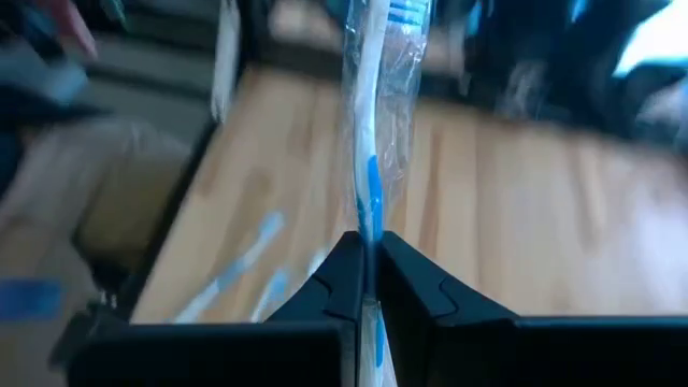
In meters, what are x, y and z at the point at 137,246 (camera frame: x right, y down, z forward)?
(-0.229, 0.064, 0.389)

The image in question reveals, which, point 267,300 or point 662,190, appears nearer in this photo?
point 267,300

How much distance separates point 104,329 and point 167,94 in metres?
0.318

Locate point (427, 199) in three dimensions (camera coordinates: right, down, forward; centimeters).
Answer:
(11.1, 1.3, 45.7)

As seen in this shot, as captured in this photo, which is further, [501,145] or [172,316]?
[501,145]

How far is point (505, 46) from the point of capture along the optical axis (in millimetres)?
464

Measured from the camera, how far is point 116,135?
1.499 feet

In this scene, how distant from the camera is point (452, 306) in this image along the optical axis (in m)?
0.063

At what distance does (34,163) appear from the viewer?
42.4cm

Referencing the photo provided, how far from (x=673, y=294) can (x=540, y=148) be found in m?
0.239

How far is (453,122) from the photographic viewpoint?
1.725 ft

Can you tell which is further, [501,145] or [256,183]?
[501,145]

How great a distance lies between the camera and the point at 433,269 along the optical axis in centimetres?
7.8

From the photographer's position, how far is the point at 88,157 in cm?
43.6

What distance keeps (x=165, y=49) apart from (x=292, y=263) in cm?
39.9

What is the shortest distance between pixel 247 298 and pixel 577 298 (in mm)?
384

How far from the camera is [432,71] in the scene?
1.798 feet

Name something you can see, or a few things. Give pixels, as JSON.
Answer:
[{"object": "toothbrush", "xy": [369, 161]}]
